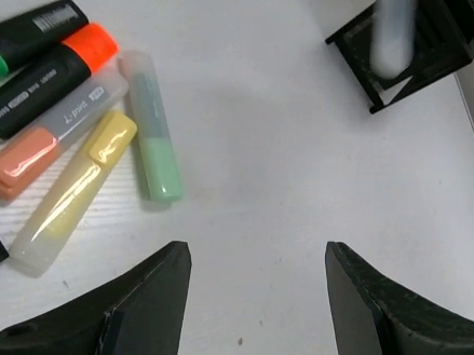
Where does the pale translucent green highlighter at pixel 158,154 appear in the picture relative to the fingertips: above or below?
Above.
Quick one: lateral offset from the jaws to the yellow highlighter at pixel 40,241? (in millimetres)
Left by 128 mm.
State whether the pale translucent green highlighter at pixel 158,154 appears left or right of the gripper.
Left.
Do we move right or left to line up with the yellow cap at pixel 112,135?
Left.
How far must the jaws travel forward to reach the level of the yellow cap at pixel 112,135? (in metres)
Approx. 0.130 m.
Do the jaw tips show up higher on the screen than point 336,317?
Yes.
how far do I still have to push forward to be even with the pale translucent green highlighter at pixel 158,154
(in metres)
Approx. 0.133 m.
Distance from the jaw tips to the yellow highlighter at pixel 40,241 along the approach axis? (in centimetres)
Approx. 5.4 cm.
